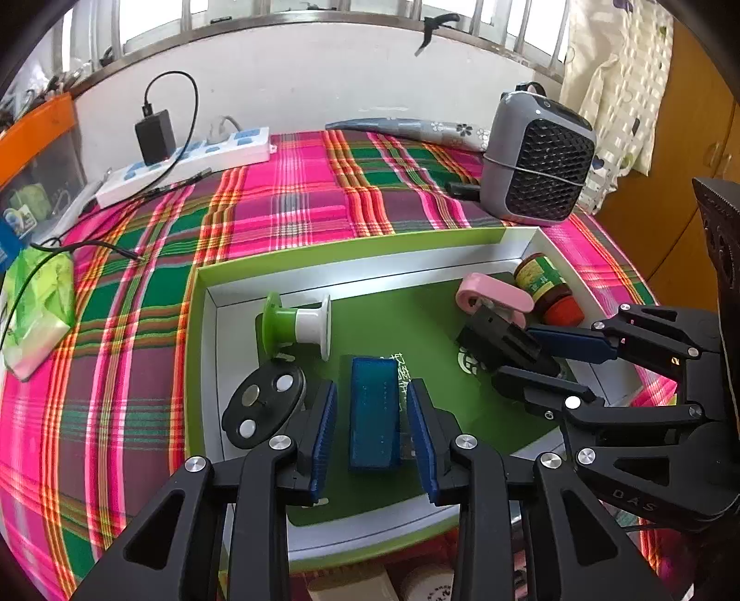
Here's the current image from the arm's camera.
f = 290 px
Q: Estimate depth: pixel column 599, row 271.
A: The camera is 22.8 cm from pixel column 599, row 271.
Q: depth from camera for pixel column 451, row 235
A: About 17.0 cm.
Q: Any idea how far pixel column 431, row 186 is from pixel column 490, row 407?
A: Somewhere around 22.8 cm.
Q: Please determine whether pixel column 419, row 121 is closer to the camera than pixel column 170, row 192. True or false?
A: False.
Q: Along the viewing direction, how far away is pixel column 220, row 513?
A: I'd estimate 6.0 cm.
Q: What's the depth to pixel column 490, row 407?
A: Around 13.8 cm.
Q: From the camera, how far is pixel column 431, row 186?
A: It's roughly 27.2 cm from the lens.
